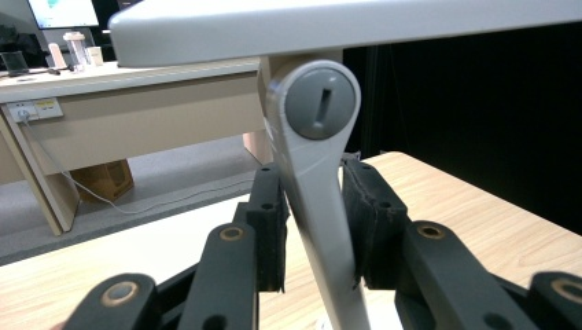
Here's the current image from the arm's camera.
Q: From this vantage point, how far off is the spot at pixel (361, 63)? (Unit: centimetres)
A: Estimated at 152.1 cm.
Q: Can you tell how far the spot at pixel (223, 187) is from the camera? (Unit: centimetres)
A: It's roughly 186.0 cm from the lens.
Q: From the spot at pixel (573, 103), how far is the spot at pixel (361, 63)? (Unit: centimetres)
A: Looks like 86.2 cm.
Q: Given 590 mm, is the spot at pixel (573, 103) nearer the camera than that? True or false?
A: False.
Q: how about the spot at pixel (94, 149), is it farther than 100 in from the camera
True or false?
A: False.
